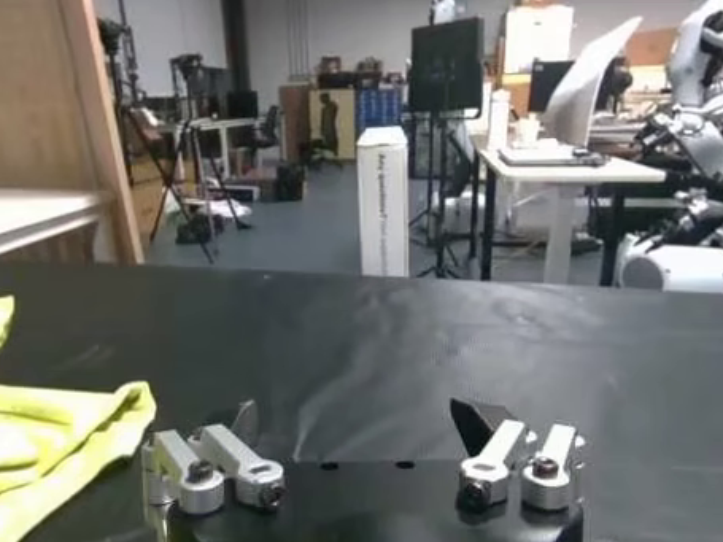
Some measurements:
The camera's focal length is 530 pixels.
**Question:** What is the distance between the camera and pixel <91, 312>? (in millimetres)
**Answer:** 519 millimetres

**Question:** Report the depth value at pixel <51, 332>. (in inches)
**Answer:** 18.7 inches

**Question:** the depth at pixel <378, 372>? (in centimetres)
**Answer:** 40.4 centimetres

